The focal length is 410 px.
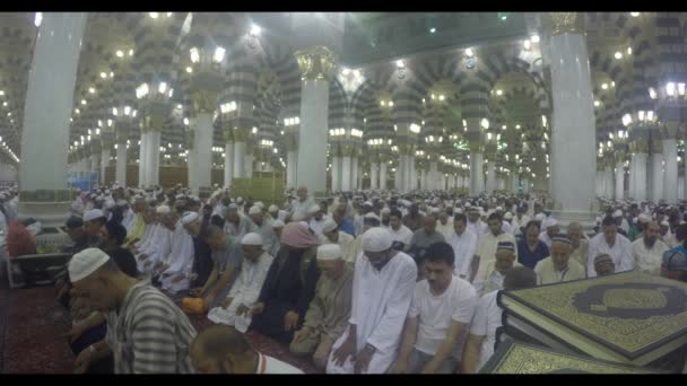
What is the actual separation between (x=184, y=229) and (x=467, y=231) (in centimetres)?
313

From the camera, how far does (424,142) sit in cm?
2456

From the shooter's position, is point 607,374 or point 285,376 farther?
point 285,376

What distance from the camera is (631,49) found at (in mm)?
14047

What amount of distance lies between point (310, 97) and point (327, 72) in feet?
2.07

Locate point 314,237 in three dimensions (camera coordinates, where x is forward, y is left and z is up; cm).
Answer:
(332, 23, -36)

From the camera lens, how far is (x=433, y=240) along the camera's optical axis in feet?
14.0

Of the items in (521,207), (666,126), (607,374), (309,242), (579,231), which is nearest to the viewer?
(607,374)

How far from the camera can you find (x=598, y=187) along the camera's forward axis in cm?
2338

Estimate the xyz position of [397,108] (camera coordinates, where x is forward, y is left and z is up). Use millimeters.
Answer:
(16797, -2209, 3465)

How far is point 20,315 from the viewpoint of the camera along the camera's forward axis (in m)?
3.42

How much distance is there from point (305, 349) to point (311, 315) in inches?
8.8

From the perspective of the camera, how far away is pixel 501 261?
272 centimetres

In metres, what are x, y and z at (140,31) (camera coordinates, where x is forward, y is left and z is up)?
(11.71, 5.82, 4.65)

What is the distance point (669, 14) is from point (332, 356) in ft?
46.6

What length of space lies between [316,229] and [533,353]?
422 cm

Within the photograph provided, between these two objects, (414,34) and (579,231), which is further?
(414,34)

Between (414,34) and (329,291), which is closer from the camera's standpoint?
(329,291)

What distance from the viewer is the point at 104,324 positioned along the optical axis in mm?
2301

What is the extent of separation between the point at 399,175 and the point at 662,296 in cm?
1726

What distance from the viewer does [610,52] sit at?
589 inches

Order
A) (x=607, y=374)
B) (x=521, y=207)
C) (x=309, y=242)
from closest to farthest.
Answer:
(x=607, y=374), (x=309, y=242), (x=521, y=207)

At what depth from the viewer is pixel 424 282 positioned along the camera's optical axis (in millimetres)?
2291
